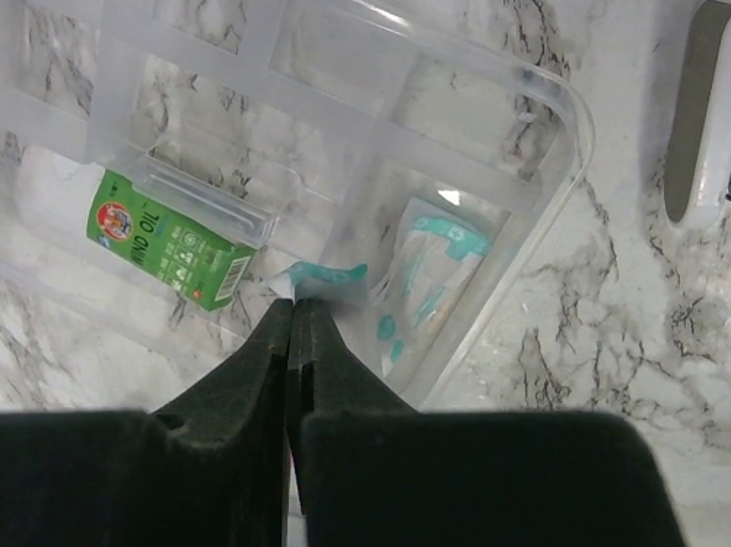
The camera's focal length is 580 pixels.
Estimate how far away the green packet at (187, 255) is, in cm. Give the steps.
Real span ~ 6.1 cm
Edges: (93, 204), (238, 283)
Span in the image = sqrt((238 - 93)**2 + (283 - 204)**2) = 165 px
Distance = focal length * real span / span in the image = 580 * 6.1 / 165 = 21.4 cm
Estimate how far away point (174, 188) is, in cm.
19.1
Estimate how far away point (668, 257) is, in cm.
18.4
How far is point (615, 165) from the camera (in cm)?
17.6
